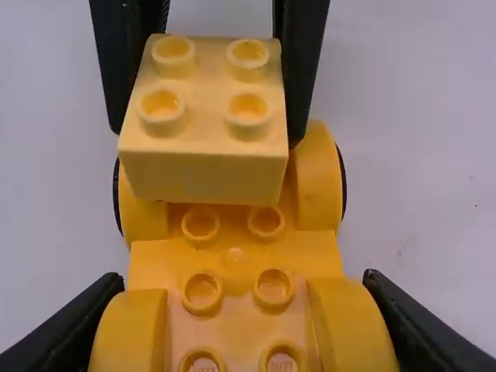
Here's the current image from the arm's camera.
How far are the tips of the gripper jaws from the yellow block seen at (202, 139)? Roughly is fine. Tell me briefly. About 2 inches from the yellow block seen at (202, 139).
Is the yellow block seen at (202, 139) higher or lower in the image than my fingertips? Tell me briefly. The yellow block seen at (202, 139) is higher in the image.
